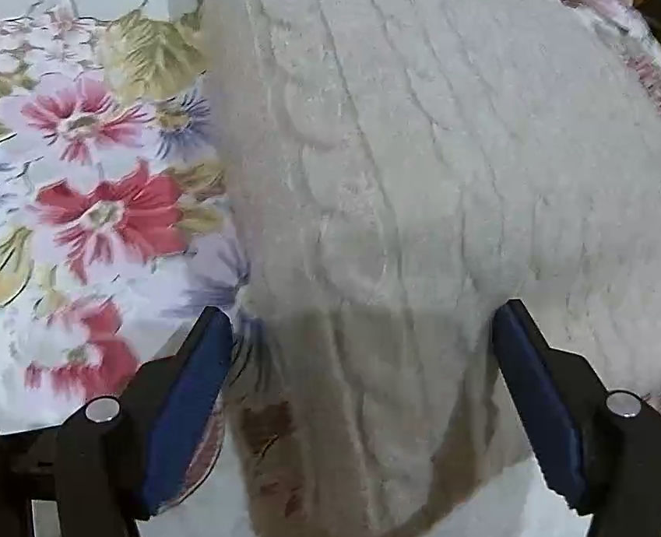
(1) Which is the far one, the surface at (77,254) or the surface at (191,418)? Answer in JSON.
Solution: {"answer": "surface at (77,254)"}
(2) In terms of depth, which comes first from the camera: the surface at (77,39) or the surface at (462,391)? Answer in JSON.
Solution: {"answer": "surface at (462,391)"}
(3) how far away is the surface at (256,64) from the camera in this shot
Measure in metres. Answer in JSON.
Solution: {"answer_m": 0.109}
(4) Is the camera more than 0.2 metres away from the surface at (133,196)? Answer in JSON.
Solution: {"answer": false}
